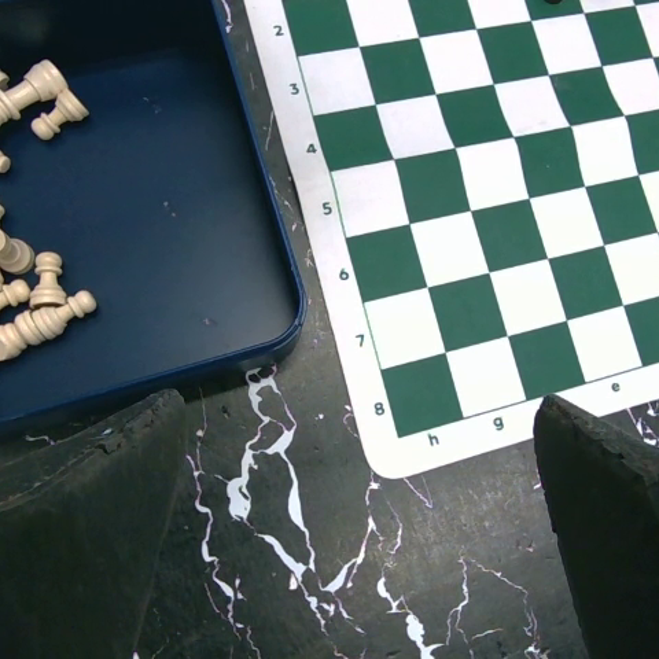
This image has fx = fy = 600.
finger-to-blue tray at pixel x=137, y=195 gap: 21.9 centimeters
forward gripper travel left to the board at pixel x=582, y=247: 17.8 centimeters
the board left-right relation to gripper: right
